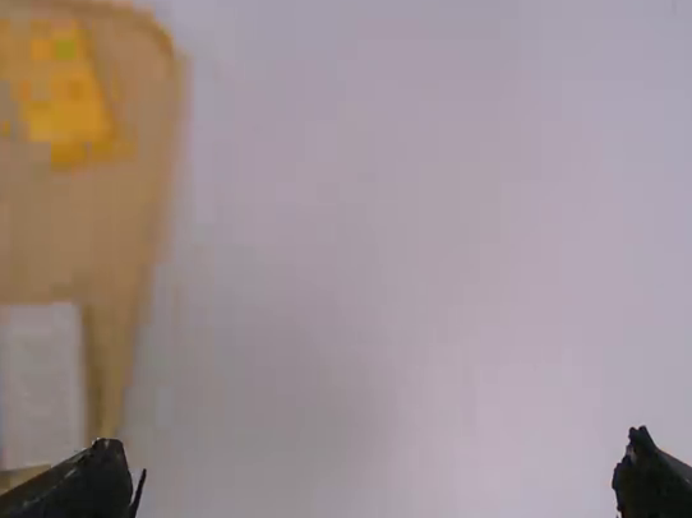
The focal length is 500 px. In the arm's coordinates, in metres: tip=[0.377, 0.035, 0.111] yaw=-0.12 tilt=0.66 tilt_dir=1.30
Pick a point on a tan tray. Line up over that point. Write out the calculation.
Tan tray: at (142, 222)
Going straight down, the gripper lands at: (335, 422)
Error right in the picture ≈ -0.090 m
Error up in the picture ≈ 0.090 m
Picture right, in the arm's axes = (cos(yaw), sin(yaw)) = (cos(-0.12), sin(-0.12)) = (0.993, -0.120)
Picture up, in the arm's axes = (-sin(yaw), cos(yaw)) = (0.120, 0.993)
Move = error right × picture right + error up × picture up = -0.090 × (0.993, -0.120) + 0.090 × (0.120, 0.993) = (-0.079, 0.100) m
New position = tip + move = (0.377, 0.035) + (-0.079, 0.100) = (0.298, 0.135) m
Distance to move = √((-0.079)² + 0.100²) = 0.127 m
Lined up already (within 0.02 m)? 0.127 ≥ 0.02, so no
